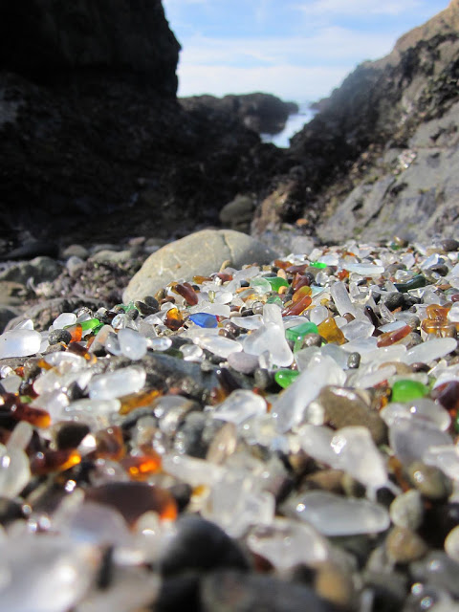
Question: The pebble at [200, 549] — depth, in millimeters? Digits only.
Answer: 92

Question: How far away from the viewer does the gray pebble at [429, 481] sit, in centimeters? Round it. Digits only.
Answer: 11

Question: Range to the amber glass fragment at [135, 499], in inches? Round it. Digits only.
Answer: 4

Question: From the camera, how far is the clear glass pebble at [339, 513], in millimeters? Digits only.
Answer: 101

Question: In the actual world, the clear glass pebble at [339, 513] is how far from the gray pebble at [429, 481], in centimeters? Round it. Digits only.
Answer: 2

